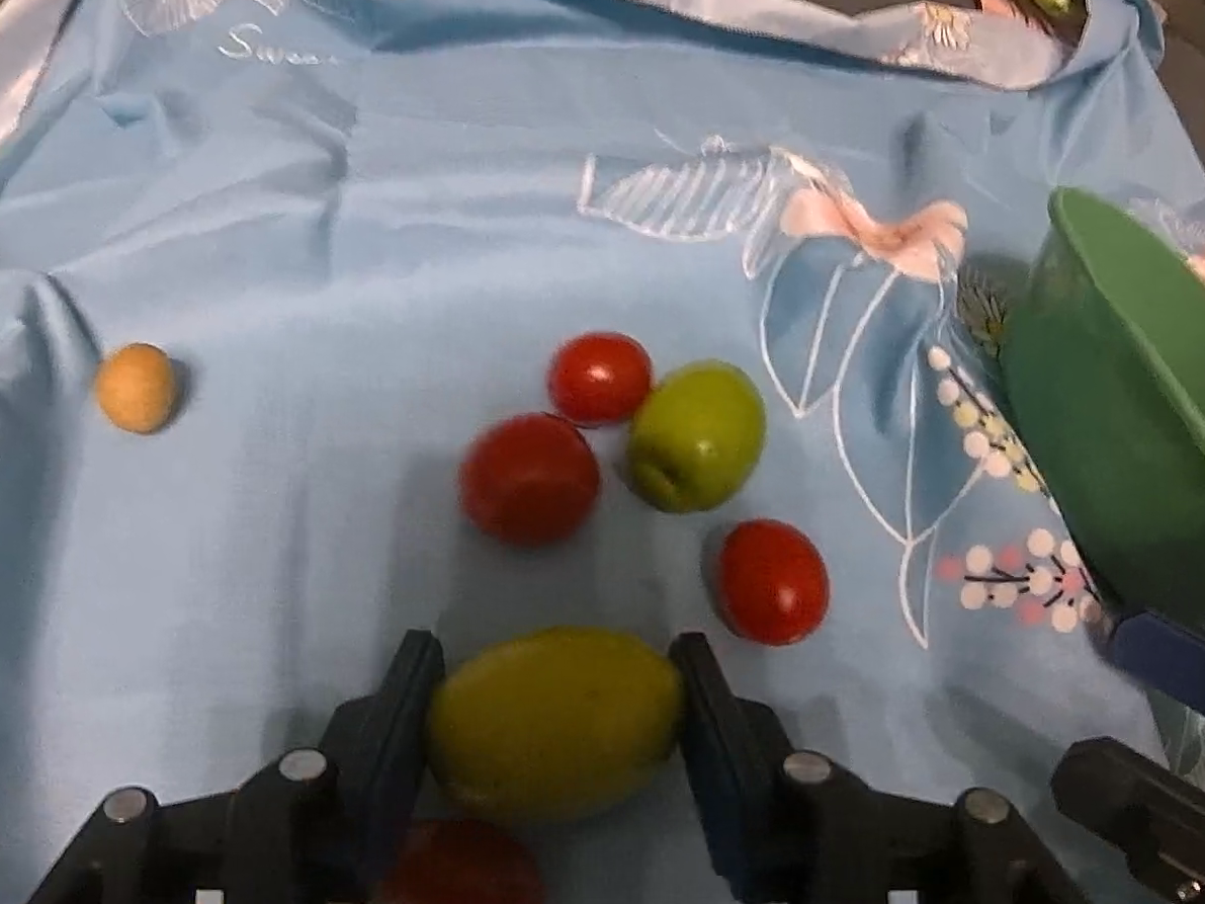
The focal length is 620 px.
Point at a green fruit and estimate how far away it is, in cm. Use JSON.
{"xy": [698, 431], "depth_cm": 14.0}
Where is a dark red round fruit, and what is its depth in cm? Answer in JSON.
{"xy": [602, 372], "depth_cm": 15.6}
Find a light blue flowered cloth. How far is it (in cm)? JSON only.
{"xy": [338, 166], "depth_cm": 20.4}
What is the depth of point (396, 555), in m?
0.144
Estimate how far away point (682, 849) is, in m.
0.112
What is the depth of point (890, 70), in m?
0.391
